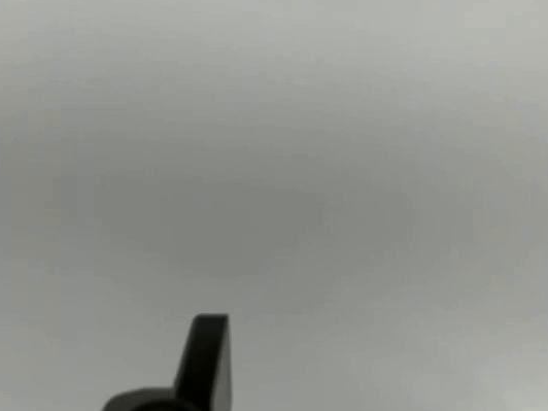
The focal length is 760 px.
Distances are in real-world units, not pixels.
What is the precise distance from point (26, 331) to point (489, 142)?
0.937 feet

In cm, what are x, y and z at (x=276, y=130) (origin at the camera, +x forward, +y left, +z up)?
(41.9, -0.2, 4.1)

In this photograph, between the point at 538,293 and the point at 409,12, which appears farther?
the point at 538,293

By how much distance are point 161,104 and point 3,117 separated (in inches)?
3.37

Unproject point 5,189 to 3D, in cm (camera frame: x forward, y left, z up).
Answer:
(42.5, 14.8, 0.9)

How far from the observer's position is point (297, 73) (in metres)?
0.41

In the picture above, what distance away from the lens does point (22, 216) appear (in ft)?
1.40

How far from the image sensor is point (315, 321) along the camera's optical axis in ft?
1.44

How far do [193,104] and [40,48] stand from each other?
85mm

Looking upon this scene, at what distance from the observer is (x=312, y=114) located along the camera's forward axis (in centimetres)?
41.8

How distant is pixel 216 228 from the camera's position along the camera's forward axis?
42.8 centimetres

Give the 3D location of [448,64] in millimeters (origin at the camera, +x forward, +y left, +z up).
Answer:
(414, -95, 76)

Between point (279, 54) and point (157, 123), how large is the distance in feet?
0.25

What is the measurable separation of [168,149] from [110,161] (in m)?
0.03

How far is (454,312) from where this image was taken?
0.44m

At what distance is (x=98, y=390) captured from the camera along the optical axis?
1.459 feet

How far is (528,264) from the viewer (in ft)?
1.42

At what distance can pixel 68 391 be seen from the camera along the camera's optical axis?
44.5 centimetres

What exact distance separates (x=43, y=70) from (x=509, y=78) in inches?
9.91

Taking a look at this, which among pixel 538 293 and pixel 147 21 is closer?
pixel 147 21
